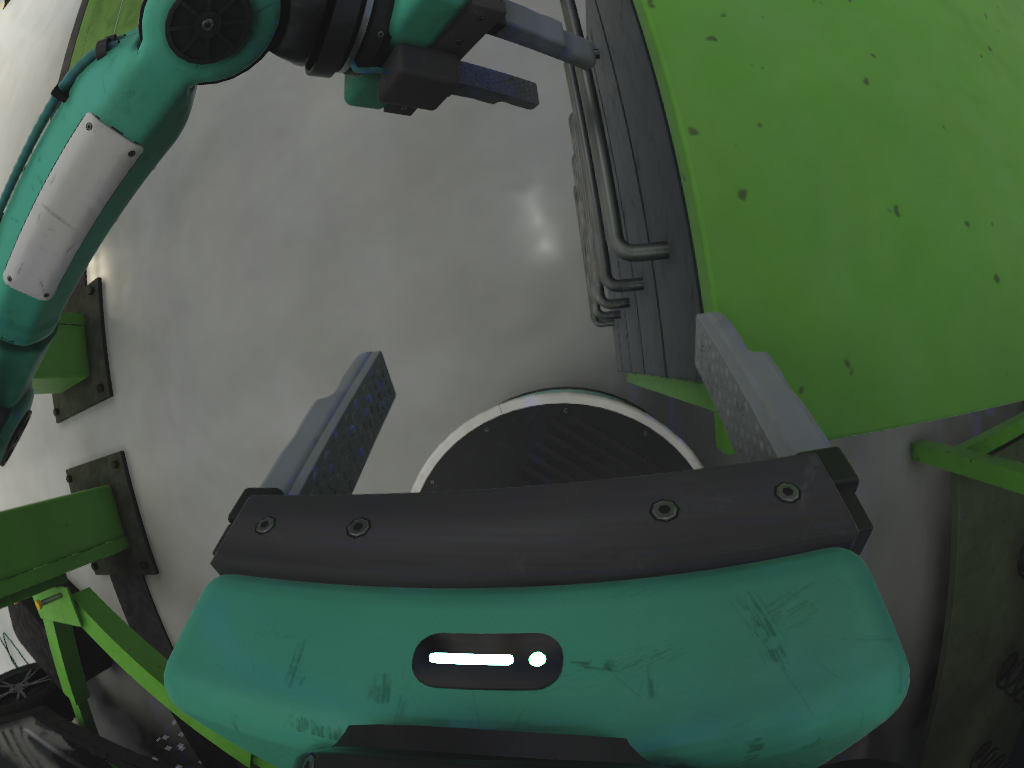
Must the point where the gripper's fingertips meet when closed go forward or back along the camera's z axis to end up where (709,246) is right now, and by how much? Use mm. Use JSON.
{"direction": "forward", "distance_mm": 41}

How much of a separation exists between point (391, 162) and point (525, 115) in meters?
0.347

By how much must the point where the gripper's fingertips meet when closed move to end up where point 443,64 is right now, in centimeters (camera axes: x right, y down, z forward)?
(-4.4, -15.5, 4.4)

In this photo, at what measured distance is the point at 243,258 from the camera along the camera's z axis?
1145 mm

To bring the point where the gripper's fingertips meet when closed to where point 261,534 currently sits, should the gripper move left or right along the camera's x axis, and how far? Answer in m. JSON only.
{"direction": "left", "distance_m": 0.055}

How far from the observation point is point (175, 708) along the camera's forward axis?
86.3 centimetres

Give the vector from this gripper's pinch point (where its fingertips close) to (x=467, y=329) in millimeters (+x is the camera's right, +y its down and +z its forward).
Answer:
(-108, -112, 896)

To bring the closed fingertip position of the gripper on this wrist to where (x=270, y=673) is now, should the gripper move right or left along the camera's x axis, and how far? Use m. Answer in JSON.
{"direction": "left", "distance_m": 0.043}

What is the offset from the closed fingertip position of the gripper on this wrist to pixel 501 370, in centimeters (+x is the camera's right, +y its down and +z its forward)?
(-3.2, -2.0, 88.8)

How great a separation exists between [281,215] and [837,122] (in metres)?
1.261

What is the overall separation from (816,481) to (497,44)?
1313mm

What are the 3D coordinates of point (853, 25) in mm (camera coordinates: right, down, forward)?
(211, -221, 182)

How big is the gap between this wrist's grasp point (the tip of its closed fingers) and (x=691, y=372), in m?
0.148

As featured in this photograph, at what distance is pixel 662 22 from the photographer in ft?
0.661

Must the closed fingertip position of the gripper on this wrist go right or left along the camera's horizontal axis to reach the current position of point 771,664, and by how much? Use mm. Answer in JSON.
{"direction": "right", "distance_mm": 22}

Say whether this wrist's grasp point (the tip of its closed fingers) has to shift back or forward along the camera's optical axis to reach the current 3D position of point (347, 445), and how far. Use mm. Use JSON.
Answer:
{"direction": "back", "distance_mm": 30}

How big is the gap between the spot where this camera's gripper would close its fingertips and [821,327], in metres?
0.146

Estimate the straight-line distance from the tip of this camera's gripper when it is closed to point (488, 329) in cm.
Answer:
89.8

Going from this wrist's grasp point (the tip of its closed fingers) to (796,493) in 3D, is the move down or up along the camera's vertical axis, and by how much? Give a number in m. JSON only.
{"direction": "down", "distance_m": 0.027}

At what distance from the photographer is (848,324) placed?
195 mm
